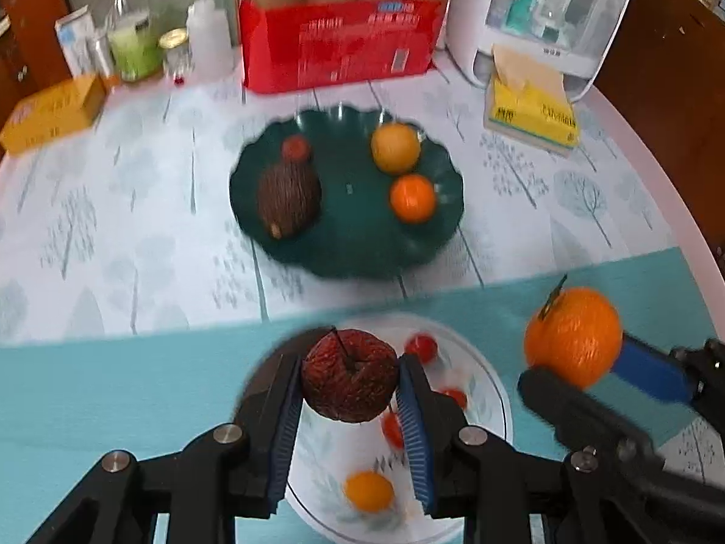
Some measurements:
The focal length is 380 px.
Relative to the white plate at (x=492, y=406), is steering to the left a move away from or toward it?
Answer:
away from
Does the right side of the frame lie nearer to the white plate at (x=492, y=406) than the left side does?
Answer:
yes
